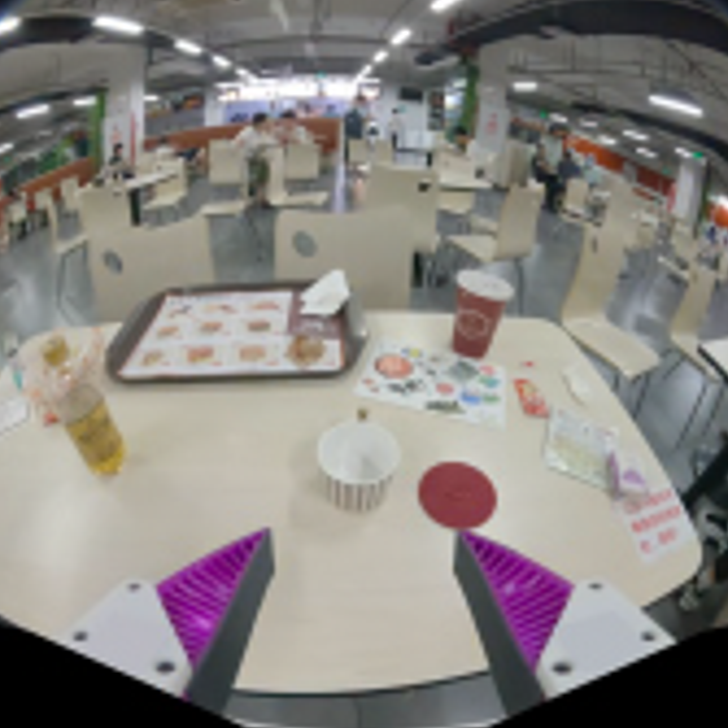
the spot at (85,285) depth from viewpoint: 256.6 centimeters
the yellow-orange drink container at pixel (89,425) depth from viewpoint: 32.3 centimeters
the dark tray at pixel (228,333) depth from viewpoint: 60.4 centimeters
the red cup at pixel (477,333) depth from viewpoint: 56.8 centimeters
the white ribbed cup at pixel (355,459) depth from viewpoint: 39.8 centimeters
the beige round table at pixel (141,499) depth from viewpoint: 35.3 centimeters
